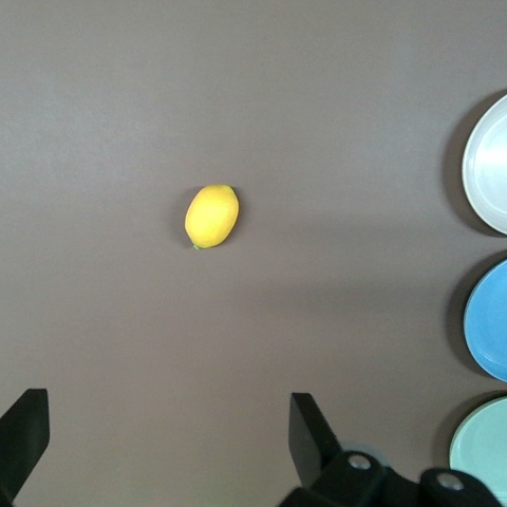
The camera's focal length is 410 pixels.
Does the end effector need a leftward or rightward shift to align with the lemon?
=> Right
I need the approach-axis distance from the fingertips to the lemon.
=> ~14.1 inches
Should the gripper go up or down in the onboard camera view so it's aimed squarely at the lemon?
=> Up
